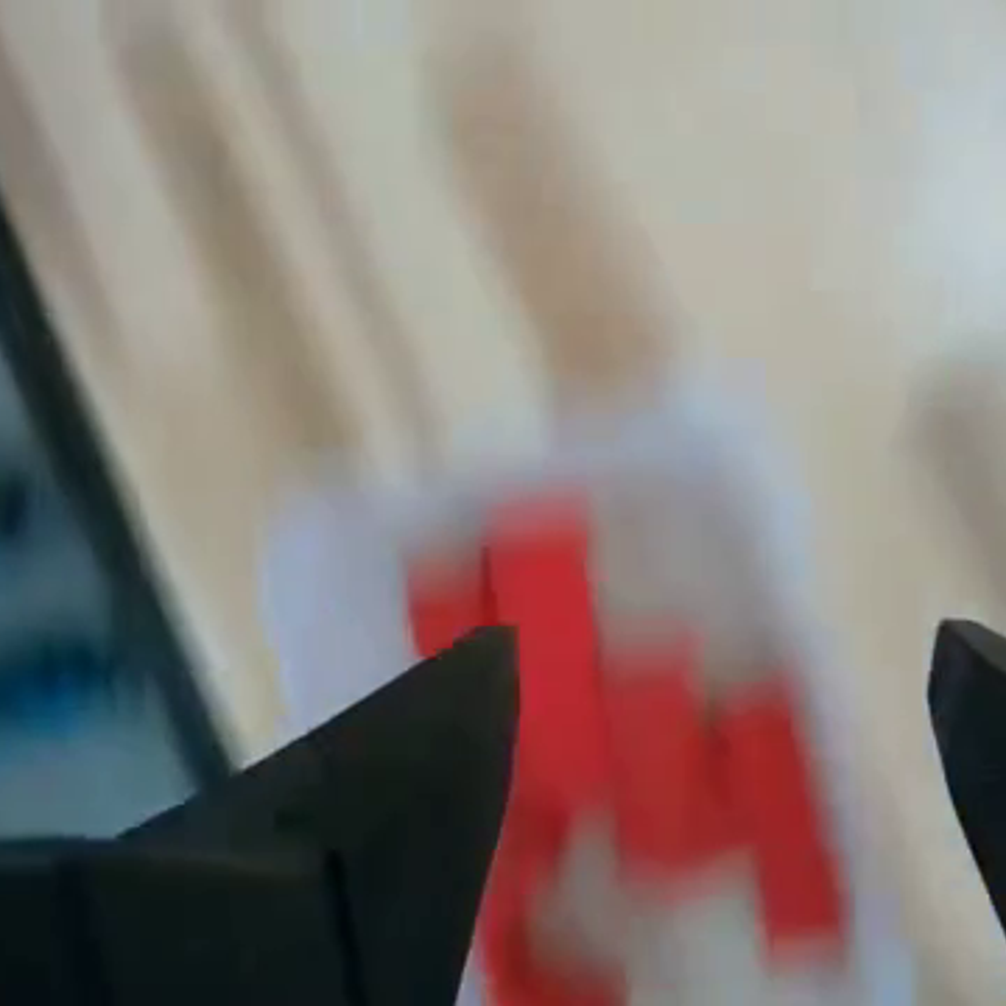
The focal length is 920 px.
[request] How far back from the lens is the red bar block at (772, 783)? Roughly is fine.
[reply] 27 cm
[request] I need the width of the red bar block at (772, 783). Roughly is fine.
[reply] 2 cm
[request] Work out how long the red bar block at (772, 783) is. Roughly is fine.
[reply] 8 cm
